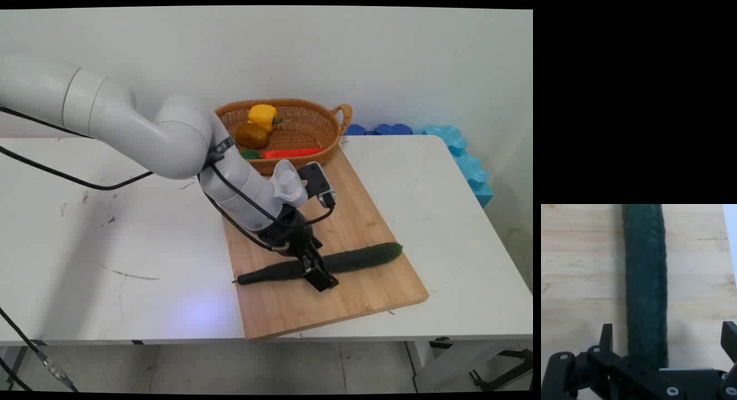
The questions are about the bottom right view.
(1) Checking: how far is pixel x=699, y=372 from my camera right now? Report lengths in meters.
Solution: Pixel x=699, y=372 sits about 0.118 meters away.
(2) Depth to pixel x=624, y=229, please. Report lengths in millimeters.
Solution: Around 218 millimeters.
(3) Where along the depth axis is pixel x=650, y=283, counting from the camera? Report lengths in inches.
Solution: Looks like 7.6 inches.
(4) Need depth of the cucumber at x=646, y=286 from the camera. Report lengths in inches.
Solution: Estimated at 7.6 inches.
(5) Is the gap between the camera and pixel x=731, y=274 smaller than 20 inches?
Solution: Yes
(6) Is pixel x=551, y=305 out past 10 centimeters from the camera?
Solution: Yes
